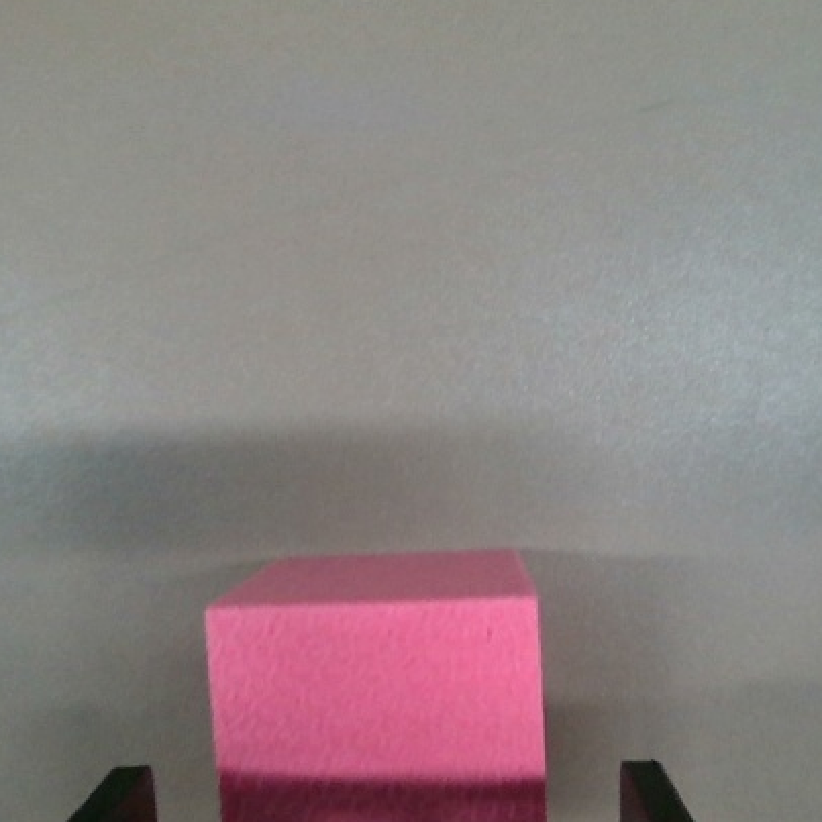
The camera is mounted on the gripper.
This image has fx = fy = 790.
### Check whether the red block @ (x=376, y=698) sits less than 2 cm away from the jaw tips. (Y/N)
N

